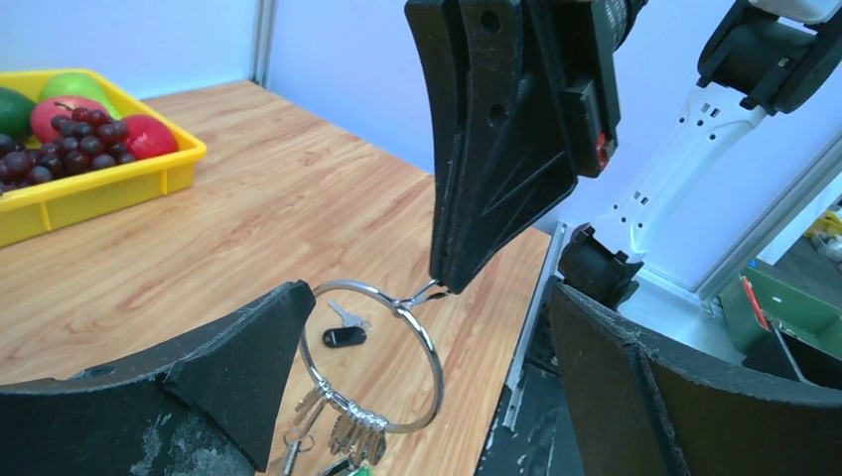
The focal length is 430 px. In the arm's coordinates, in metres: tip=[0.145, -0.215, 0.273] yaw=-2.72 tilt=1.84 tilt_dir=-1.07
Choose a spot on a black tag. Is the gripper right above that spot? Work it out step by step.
Black tag: at (341, 337)
Going straight down, the gripper lands: below the image
Gap right in the image ≈ -0.014 m
Gap up in the image ≈ 0.201 m
Image right, in the arm's axes = (cos(yaw), sin(yaw)) = (cos(-2.72), sin(-2.72)) = (-0.912, -0.409)
Image up, in the arm's axes = (-sin(yaw), cos(yaw)) = (0.409, -0.912)
Move = gap right × image right + gap up × image up = -0.014 × (-0.912, -0.409) + 0.201 × (0.409, -0.912) = (0.095, -0.178) m
Goal = tip + move = (0.145, -0.215) + (0.095, -0.178) = (0.240, -0.393) m
Distance to move = √(0.095² + (-0.178)²) = 0.202 m
Lined up (within 0.02 m)? 0.202 ≥ 0.02, so no
